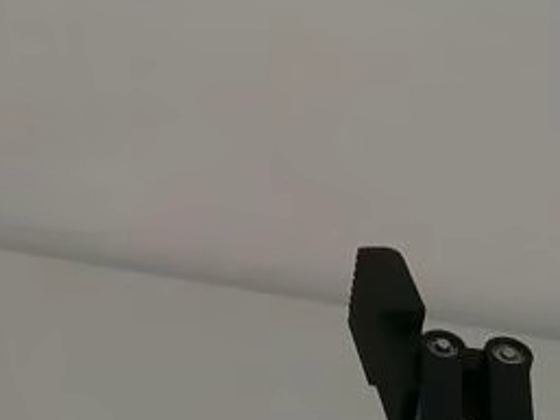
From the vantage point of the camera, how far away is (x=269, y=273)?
0.527m

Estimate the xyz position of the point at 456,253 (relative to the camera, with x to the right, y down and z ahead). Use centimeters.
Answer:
(9.9, 2.5, 51.8)

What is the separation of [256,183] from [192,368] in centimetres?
11.8

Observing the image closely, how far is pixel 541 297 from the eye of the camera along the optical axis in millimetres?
534

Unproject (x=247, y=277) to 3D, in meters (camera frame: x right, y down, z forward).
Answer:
(-0.021, 0.041, 0.527)

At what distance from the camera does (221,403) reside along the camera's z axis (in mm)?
411

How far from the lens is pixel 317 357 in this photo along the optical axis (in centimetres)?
45.3

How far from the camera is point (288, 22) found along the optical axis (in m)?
0.440

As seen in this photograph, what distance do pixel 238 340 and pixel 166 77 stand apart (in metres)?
0.145

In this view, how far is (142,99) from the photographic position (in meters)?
0.463

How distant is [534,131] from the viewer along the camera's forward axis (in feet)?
1.553

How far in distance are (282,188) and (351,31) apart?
100 millimetres

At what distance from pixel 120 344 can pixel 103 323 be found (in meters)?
0.018

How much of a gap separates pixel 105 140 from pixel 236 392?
15.9 centimetres

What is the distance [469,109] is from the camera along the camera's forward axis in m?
0.466

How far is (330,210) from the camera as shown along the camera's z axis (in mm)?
502

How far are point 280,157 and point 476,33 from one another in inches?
4.71

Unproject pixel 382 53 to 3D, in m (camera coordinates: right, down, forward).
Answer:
(0.051, -0.080, 0.449)
